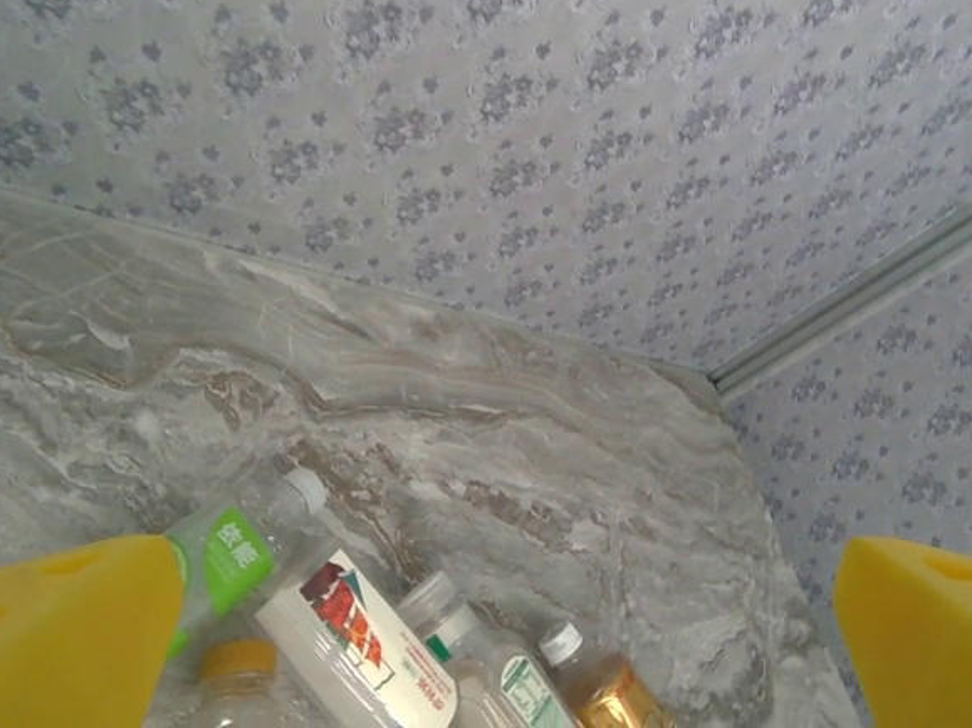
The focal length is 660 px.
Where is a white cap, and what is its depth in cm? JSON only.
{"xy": [304, 480], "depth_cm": 43.3}
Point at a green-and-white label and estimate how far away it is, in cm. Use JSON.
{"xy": [524, 686], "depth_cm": 42.7}
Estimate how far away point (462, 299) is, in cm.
71.5
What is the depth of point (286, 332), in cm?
54.7
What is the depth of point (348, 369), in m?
0.564
